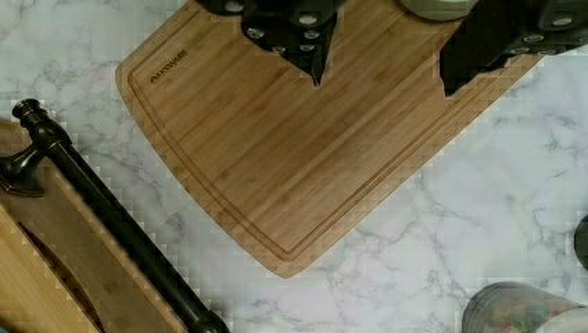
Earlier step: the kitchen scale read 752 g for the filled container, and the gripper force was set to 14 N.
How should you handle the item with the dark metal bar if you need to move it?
Grip the dark bar firmly and lift slowly, keeping the item level so nothing on it slides off.
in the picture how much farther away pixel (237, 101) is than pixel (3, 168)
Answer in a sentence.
The distance from the camera to pixel (237, 101) minus the distance to pixel (3, 168) comes out to 0.073 m.
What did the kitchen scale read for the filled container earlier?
The kitchen scale read 752 g.
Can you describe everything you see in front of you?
A wooden cutting board with a groove around its edge lies on a white, grey-veined marble-look surface, with my dark gripper fingers and part of a pale round object at the top. On the left is a wooden item with a dark metal bar handle. A clear, rounded container is partly visible at the lower right, and a small dark object sits at the right edge.
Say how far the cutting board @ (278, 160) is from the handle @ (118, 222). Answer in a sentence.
The real-world distance between the cutting board @ (278, 160) and the handle @ (118, 222) is approximately 0.160 m.
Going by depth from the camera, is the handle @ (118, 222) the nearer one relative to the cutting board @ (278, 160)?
Yes.
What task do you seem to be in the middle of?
I seem to be reaching toward a round, pale object on the board, perhaps to pick it up or having just set it down.
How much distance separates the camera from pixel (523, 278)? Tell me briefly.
From the lens, pixel (523, 278) is about 0.421 m away.
